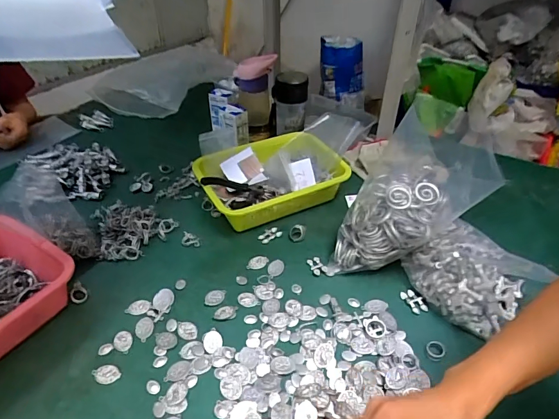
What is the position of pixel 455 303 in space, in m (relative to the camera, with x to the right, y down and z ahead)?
(0.254, 0.136, 0.565)

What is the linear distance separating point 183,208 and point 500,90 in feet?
4.44

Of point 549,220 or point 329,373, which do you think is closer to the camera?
point 329,373

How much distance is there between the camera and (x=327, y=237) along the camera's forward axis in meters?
0.70

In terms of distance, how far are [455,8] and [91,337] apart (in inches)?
76.35

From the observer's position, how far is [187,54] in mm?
1263

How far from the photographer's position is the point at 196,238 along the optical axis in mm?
703

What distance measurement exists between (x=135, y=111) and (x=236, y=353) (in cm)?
81.9

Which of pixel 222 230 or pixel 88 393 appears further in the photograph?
pixel 222 230

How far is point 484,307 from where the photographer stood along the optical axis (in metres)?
0.56

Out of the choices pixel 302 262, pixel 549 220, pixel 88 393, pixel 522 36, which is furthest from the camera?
pixel 522 36

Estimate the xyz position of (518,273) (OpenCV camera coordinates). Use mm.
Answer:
(350, 94, 576)

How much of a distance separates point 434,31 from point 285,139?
1.28 metres

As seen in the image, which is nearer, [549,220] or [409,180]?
[409,180]

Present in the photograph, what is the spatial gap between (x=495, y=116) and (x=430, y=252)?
1.24 metres

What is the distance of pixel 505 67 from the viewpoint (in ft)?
5.31

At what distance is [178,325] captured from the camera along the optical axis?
22.21 inches

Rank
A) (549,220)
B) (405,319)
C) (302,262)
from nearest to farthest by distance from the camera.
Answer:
(405,319)
(302,262)
(549,220)

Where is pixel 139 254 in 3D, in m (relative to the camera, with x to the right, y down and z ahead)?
(-0.242, 0.078, 0.679)

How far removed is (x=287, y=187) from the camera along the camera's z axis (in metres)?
0.78

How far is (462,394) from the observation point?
31.2 cm

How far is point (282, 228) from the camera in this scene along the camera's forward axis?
732mm

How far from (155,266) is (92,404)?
0.768 feet
